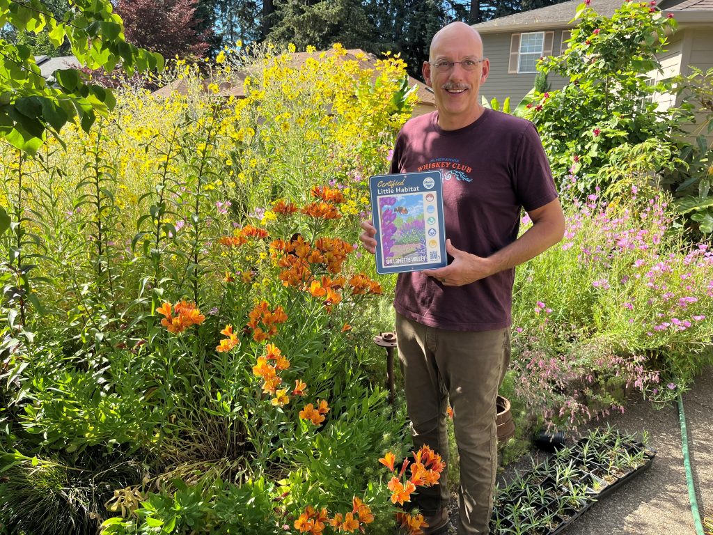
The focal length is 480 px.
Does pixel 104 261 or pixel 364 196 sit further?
pixel 364 196

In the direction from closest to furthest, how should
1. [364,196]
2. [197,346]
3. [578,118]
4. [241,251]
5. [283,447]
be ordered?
[283,447]
[197,346]
[241,251]
[364,196]
[578,118]

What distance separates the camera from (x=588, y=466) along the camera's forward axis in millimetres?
2674

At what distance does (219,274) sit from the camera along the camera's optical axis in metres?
2.74

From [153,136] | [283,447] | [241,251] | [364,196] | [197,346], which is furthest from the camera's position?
[364,196]

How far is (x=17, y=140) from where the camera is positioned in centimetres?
132

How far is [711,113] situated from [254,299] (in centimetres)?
736

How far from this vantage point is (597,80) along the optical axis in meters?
6.43

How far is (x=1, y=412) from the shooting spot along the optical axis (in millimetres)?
2162

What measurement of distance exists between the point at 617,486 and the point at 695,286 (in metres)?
2.05

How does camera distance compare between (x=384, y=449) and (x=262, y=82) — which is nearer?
(x=384, y=449)

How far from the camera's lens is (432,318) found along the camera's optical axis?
1825mm

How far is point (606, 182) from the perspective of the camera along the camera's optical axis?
5.93m

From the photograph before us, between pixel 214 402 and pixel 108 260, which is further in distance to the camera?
pixel 108 260

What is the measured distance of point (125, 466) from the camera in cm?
205

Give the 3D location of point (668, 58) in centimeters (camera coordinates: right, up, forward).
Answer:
(515, 346, 797)

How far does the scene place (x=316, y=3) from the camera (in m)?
25.0

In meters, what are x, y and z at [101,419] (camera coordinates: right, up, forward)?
(-0.95, -0.56, 1.79)

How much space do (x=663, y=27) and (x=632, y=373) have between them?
527 centimetres

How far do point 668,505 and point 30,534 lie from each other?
9.73 ft

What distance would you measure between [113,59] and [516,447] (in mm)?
2679

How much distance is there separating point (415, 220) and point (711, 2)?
27.7 ft

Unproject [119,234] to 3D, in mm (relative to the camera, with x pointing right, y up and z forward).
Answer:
(-1334, 186, 2713)
